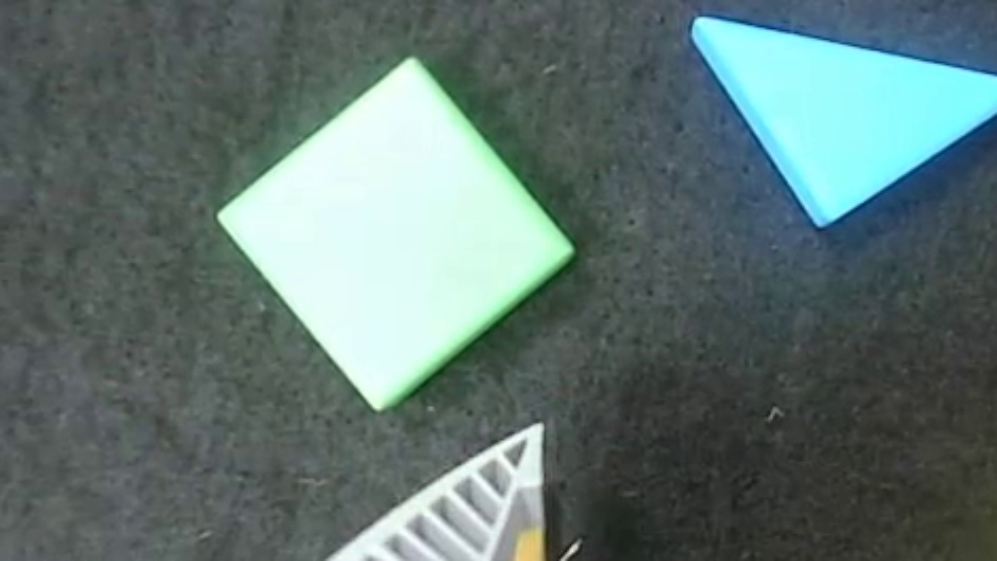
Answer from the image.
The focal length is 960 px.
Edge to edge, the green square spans 1.4 inches.
